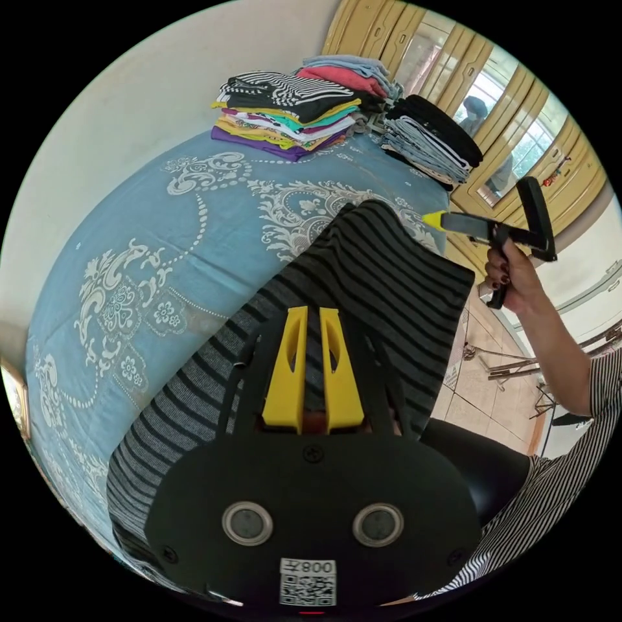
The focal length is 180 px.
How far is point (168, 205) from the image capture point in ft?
1.11

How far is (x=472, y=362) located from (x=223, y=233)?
1844 millimetres

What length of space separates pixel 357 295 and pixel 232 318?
0.683 ft

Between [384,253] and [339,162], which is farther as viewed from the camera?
[339,162]

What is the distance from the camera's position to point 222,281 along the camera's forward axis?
1.005 feet

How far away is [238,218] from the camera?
356 millimetres

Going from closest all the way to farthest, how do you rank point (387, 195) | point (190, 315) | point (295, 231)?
point (190, 315), point (295, 231), point (387, 195)

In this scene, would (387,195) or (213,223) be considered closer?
(213,223)

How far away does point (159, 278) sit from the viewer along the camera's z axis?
284mm

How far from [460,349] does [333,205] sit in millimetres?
1462

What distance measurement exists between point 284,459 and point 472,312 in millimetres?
1987

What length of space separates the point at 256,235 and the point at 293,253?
9.0 centimetres

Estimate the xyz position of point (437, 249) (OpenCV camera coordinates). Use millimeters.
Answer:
(360, -199, 441)

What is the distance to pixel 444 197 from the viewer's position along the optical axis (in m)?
0.61

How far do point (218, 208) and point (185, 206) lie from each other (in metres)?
0.10

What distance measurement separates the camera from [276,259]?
1.110ft

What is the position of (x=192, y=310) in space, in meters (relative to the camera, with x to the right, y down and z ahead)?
(-0.217, -0.011, 0.280)

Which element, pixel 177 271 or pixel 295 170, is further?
pixel 295 170

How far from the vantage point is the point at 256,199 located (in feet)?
1.25

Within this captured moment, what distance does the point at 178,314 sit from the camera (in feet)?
0.90

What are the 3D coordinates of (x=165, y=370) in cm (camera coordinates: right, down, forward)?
(-25.4, 9.1, 24.0)

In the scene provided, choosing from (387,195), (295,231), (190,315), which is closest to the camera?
(190,315)

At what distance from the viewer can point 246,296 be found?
305 millimetres
